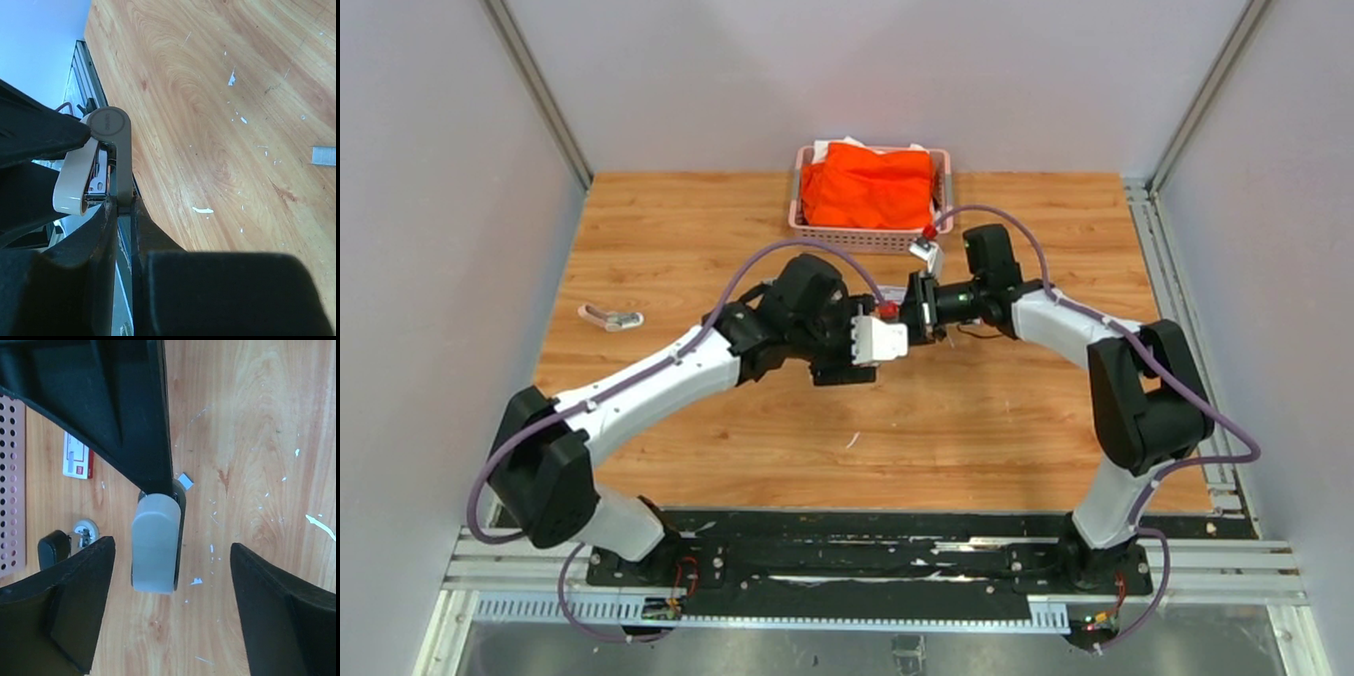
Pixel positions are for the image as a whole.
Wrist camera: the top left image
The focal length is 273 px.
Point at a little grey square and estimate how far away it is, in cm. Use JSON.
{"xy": [325, 155], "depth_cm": 18.3}
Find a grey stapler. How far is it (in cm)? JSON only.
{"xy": [117, 144], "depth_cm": 15.1}
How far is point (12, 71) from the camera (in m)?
0.733
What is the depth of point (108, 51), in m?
0.530
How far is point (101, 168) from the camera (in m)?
0.150
